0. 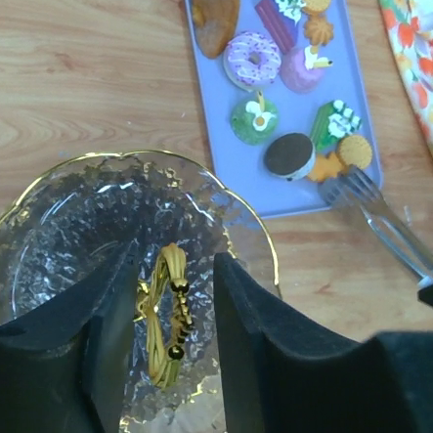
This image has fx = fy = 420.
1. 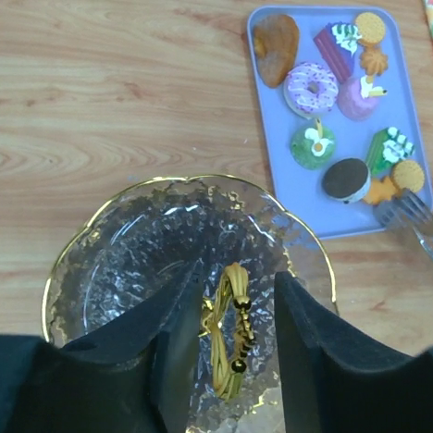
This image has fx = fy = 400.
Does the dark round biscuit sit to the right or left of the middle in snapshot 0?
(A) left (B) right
(B)
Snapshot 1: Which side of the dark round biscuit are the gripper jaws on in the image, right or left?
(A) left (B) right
(A)
